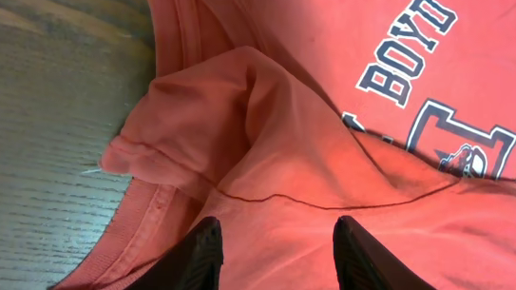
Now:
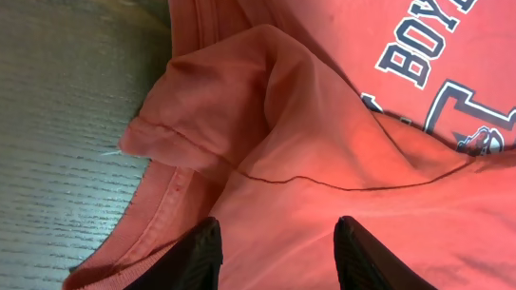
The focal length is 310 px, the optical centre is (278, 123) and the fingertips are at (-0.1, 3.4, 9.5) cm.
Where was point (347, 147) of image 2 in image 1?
[325, 166]
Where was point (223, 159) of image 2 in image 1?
[203, 177]
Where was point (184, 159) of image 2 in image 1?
[166, 176]
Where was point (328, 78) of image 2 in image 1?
[306, 98]
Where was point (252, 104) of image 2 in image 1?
[233, 122]
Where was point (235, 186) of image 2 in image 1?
[213, 205]
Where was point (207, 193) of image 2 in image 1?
[187, 211]
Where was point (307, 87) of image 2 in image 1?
[285, 107]
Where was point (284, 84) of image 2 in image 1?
[263, 103]
